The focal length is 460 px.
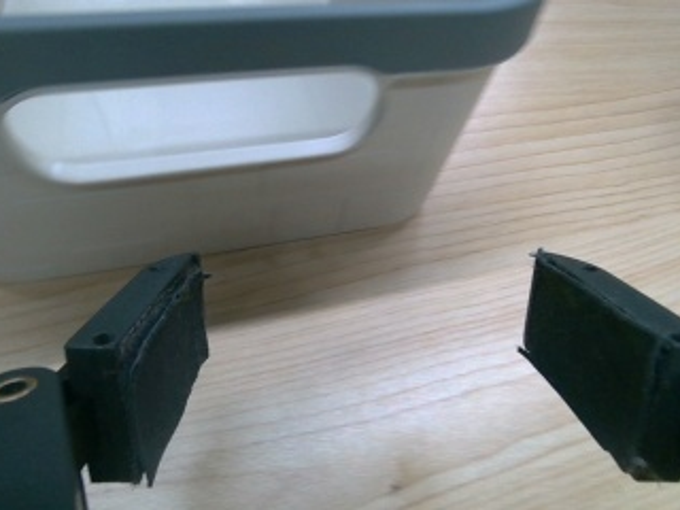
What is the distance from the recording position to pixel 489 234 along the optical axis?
189 millimetres

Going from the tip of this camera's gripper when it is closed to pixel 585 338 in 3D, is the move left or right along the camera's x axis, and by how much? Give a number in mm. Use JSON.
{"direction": "right", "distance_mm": 39}

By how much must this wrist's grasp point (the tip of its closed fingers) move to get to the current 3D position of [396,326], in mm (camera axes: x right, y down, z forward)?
(15, 17, 45)

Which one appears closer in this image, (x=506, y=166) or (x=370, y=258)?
(x=370, y=258)

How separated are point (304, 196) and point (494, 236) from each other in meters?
0.084

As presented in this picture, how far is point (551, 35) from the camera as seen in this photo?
0.296 m

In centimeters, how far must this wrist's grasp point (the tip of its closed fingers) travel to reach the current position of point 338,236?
6.6

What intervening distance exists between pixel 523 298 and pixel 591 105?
0.143 m

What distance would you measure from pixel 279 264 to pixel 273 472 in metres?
0.070

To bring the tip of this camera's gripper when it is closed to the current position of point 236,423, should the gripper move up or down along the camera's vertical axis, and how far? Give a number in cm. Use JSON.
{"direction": "down", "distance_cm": 4.2}

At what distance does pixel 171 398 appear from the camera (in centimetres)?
7.9

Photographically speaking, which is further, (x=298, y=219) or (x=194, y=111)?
(x=194, y=111)

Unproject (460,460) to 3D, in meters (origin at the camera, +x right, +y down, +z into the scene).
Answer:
(0.035, 0.060, 0.135)

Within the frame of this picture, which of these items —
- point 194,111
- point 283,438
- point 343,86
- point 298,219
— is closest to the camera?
point 283,438

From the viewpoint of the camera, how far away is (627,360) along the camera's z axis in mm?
73

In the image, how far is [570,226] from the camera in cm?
19.7

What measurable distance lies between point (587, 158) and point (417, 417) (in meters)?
0.159

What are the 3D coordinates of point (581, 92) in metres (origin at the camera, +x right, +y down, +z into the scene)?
(0.133, -0.090, 0.260)

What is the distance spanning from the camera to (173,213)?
13.8 cm

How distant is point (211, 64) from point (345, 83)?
155mm

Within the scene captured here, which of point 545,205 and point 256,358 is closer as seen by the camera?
point 256,358

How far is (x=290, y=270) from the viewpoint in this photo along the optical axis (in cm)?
16.6

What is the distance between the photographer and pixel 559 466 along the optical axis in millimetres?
138

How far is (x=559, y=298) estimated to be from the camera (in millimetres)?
90

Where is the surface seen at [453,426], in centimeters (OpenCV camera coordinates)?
(3.4, 5.2, 14.1)

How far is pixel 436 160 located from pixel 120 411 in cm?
12.4

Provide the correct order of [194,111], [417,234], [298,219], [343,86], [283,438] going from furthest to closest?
[343,86]
[194,111]
[417,234]
[298,219]
[283,438]
